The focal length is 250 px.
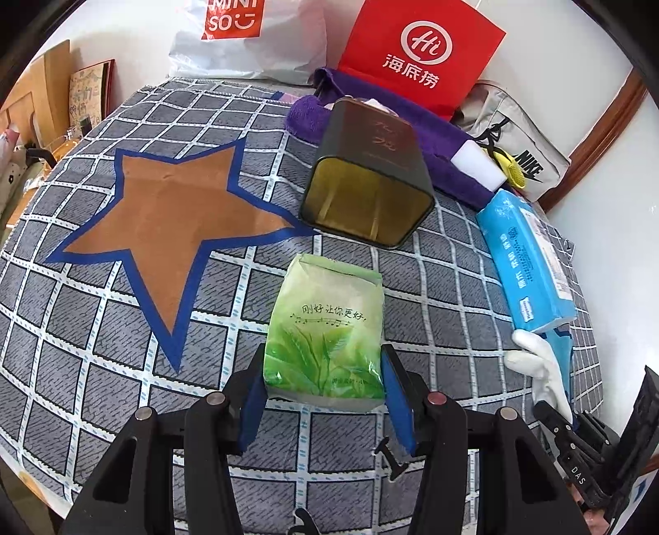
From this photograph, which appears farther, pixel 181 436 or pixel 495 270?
pixel 495 270

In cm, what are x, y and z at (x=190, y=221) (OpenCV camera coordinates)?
(-8.9, -4.2, 14.6)

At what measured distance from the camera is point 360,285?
0.132 m

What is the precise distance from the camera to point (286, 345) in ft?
0.329

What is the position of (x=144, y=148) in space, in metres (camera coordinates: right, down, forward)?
(-0.164, -0.124, 0.160)

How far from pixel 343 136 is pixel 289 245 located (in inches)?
3.14

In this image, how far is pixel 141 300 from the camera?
11.5 cm

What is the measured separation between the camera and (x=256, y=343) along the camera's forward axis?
0.127 metres

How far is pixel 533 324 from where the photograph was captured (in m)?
0.182

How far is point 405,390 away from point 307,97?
10.40 inches

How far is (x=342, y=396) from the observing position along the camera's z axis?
0.095 m

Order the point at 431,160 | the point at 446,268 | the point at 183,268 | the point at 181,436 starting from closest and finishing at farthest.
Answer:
the point at 181,436 < the point at 183,268 < the point at 446,268 < the point at 431,160

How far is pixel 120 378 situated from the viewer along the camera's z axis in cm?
9.3

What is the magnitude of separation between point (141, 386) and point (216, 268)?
0.080 m

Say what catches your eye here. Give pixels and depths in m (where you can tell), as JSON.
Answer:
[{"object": "checked cloth", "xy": [123, 329], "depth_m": 0.105}, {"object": "white glove", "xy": [540, 366]}, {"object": "blue tissue pack", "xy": [526, 263], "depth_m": 0.193}, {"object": "dark tin", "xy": [366, 181], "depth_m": 0.139}, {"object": "green pack", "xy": [325, 329], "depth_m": 0.111}, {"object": "orange star", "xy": [164, 222], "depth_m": 0.139}]

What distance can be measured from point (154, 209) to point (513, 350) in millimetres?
318

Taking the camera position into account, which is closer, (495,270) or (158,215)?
(158,215)

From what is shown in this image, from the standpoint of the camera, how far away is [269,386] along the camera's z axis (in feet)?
0.308
